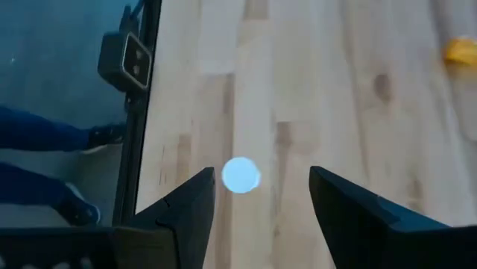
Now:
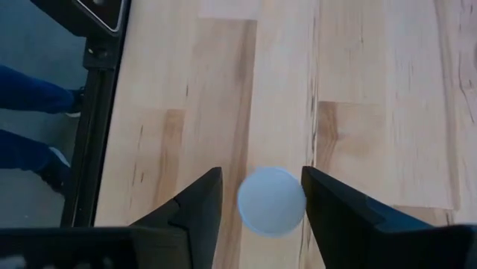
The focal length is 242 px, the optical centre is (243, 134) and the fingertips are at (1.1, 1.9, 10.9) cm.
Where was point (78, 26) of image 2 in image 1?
[122, 85]
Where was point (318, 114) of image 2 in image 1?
[277, 130]
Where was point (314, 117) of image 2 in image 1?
[274, 133]
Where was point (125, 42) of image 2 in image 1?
[151, 93]
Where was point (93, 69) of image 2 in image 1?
[131, 113]
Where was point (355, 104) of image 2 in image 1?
[300, 122]
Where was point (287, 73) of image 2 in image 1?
[255, 106]
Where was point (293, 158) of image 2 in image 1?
[263, 160]
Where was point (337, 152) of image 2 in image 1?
[291, 154]
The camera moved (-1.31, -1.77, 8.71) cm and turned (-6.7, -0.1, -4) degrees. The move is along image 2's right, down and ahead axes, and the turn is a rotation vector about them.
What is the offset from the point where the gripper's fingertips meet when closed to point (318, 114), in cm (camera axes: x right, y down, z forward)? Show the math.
Same point in image 1: (277, 130)
Lens distortion: small
With the camera's turn undone = (277, 130) rotated by (6.7, 0.1, 4) degrees = (279, 104)
Parallax in x = 279 - 318 = -39 px
Pixels from centre = 279 - 243 = 36 px
Depth = (focal length * move right - pixels from centre * move ahead) / parallax = (242 * (-1.31) - 36 * 8.71) / (-39) = (-317.02 - 313.56) / (-39) = -630.58 / (-39) = 16.2 cm
Right of the camera = (x - centre x) * depth / focal length = (318 - 243) * 16.2 / 242 = 5.0 cm
Down from the camera = (y - centre y) * depth / focal length = (114 - 134) * 16.2 / 242 = -1.3 cm
Offset = (right, down, depth) - fingertips = (5.0, -1.3, 16.2) - (1.1, 1.9, 10.9) = (3.9, -3.2, 5.3) cm
Between the fingers? no
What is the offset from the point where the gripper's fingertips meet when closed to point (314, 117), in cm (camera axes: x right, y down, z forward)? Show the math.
Same point in image 1: (274, 133)
Lens distortion: small
With the camera's turn undone = (274, 133) rotated by (6.7, 0.1, 4) degrees = (276, 107)
Parallax in x = 276 - 314 = -38 px
Pixels from centre = 276 - 243 = 33 px
Depth = (focal length * move right - pixels from centre * move ahead) / parallax = (242 * (-1.31) - 33 * 8.71) / (-38) = (-317.02 - 287.43) / (-38) = -604.45 / (-38) = 15.9 cm
Right of the camera = (x - centre x) * depth / focal length = (314 - 243) * 15.9 / 242 = 4.7 cm
Down from the camera = (y - centre y) * depth / focal length = (117 - 134) * 15.9 / 242 = -1.1 cm
Offset = (right, down, depth) - fingertips = (4.7, -1.1, 15.9) - (1.1, 1.9, 10.9) = (3.6, -3.0, 5.0) cm
Between the fingers? no
